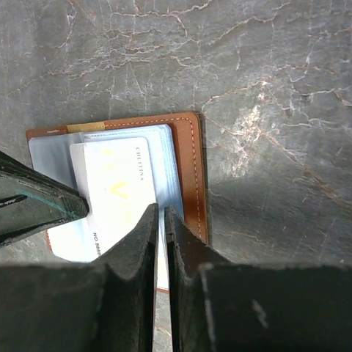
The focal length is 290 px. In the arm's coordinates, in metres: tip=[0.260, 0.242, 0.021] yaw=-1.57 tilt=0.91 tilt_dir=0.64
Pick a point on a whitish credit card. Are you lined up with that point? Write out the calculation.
Whitish credit card: pixel (114, 190)
Where the gripper would land if it went straight down: (174, 205)
Offset right in the image ≈ -0.033 m
Offset up in the image ≈ 0.006 m
Image right, in the arm's axes = (cos(yaw), sin(yaw)) = (cos(-1.57), sin(-1.57)) = (0.001, -1.000)
Image up, in the arm's axes = (-sin(yaw), cos(yaw)) = (1.000, 0.001)
Move = offset right * image right + offset up * image up = -0.033 * (0.001, -1.000) + 0.006 * (1.000, 0.001) = (0.006, 0.033) m
Target = tip + move = (0.260, 0.242) + (0.006, 0.033) = (0.266, 0.275) m
Distance to move = sqrt(0.006^2 + 0.033^2) = 0.034 m
Lined up (within 0.02 m)? 0.034 >= 0.02, so no
